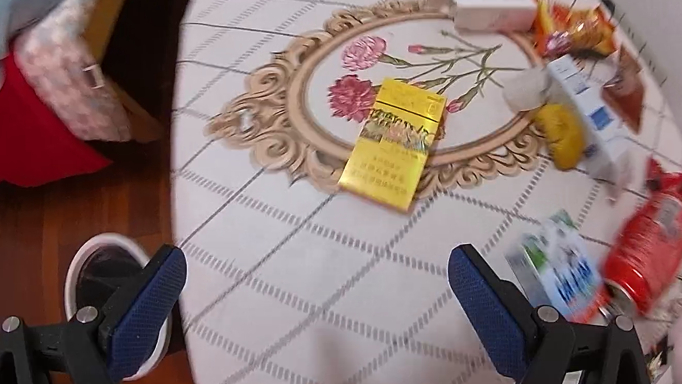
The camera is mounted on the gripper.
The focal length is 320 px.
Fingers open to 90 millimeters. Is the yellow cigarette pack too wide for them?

No.

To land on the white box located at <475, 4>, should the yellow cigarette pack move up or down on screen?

Up.

